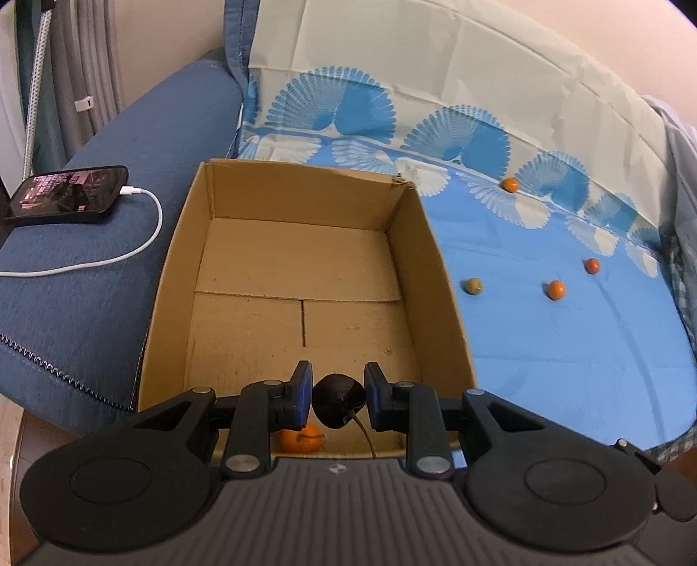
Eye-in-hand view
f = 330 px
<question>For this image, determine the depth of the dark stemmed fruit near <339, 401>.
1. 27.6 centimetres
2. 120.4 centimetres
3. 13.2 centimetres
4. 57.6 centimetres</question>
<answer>3.</answer>
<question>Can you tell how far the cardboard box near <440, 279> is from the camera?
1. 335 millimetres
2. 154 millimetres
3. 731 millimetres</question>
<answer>1.</answer>
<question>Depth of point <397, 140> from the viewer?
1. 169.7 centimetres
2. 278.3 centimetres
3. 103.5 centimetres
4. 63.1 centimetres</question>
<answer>4.</answer>
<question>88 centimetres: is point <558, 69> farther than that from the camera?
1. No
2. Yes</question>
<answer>1.</answer>
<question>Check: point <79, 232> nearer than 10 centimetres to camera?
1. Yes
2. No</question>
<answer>2.</answer>
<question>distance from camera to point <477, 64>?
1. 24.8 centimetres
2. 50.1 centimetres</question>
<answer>2.</answer>
